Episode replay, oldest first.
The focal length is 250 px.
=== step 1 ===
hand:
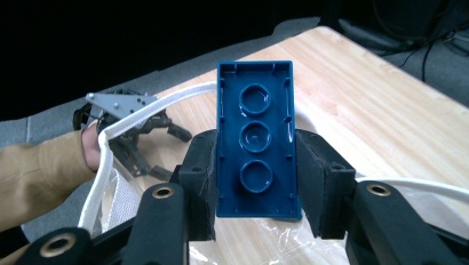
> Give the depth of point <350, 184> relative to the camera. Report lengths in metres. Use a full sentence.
As far as I can tell, point <350, 184> is 0.072 m from the camera.
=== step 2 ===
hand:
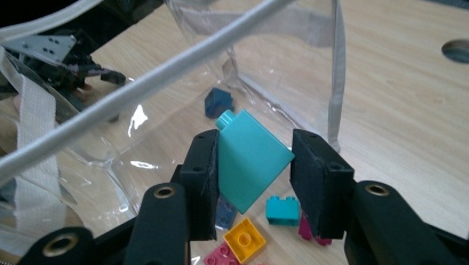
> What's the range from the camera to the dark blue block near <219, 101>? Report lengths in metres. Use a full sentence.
The distance between the camera and the dark blue block near <219, 101> comes out to 0.342 m.
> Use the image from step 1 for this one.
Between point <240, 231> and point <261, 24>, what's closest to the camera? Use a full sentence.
In the comparison between point <240, 231> and point <261, 24>, the closer to the camera is point <240, 231>.
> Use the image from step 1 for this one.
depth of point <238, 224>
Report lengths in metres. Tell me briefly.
Point <238, 224> is at a depth of 0.337 m.
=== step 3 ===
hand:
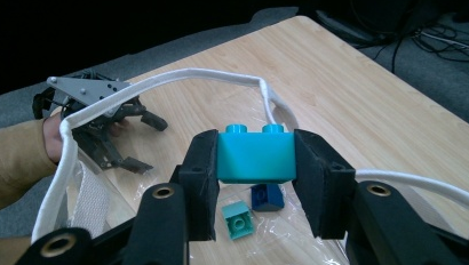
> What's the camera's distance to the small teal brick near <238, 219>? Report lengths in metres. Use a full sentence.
The camera is separated from the small teal brick near <238, 219> by 0.305 m.
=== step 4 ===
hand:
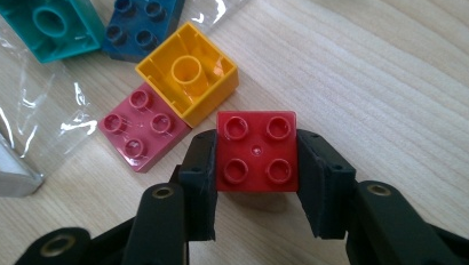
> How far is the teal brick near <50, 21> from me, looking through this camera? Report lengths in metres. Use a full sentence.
The depth at the teal brick near <50, 21> is 0.115 m.
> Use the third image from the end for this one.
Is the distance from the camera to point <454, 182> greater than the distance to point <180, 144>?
no
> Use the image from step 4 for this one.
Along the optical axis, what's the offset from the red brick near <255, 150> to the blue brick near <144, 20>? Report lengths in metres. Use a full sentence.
Behind the red brick near <255, 150>, at a greater camera distance, sits the blue brick near <144, 20>, by 0.039 m.
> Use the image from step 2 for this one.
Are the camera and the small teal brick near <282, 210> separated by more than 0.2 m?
yes
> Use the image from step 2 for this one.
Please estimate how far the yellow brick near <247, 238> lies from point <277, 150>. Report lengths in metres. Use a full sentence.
From the yellow brick near <247, 238> to point <277, 150> it is 0.183 m.
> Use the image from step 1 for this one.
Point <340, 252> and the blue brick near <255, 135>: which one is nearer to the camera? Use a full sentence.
Between point <340, 252> and the blue brick near <255, 135>, the lens is nearest to the blue brick near <255, 135>.
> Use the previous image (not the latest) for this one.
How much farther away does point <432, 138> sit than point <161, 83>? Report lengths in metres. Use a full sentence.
With point <161, 83> set to zero depth, point <432, 138> sits at 0.145 m.
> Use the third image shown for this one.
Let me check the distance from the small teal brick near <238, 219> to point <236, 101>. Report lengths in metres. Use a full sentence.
The straight-line distance between the small teal brick near <238, 219> and point <236, 101> is 0.217 m.
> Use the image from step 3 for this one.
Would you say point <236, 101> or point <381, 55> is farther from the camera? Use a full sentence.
Comparing point <381, 55> and point <236, 101>, the more distant object is point <381, 55>.
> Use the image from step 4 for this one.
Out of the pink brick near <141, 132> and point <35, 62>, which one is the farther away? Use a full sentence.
Of the pair the pink brick near <141, 132> and point <35, 62>, the one farther out is point <35, 62>.
